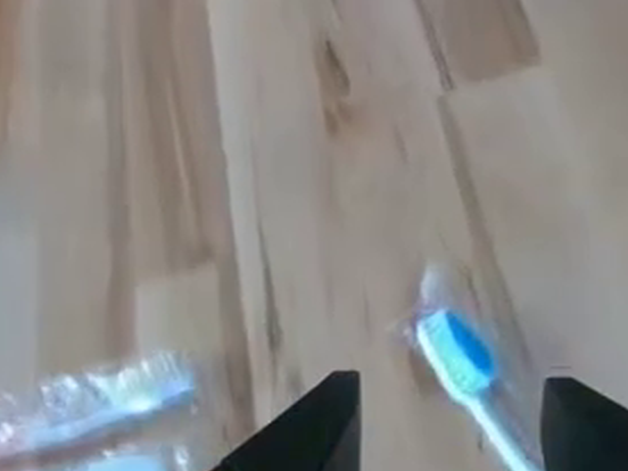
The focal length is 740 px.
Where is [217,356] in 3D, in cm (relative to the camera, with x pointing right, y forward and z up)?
(-3.5, 27.0, -4.4)

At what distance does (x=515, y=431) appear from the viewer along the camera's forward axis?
0.729 feet

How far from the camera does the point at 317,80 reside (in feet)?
1.025

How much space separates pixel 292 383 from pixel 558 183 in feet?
0.385

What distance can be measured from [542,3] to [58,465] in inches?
10.03

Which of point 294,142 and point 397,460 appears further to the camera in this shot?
point 294,142

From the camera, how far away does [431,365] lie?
242 mm

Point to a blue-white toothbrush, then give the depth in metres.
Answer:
(465,383), 0.222 metres

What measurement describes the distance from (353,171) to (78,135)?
134 mm

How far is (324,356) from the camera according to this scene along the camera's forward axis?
256 mm

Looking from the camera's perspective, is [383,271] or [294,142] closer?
[383,271]

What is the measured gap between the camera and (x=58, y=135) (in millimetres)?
347

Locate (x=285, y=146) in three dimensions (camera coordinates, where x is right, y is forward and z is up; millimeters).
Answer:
(-11, 302, 35)

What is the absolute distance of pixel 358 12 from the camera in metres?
0.321

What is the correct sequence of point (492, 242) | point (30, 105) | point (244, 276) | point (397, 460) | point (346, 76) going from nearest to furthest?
point (397, 460), point (492, 242), point (244, 276), point (346, 76), point (30, 105)

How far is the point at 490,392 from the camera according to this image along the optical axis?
226mm

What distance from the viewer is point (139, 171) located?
32.1cm

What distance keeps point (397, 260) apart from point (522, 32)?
10.6cm
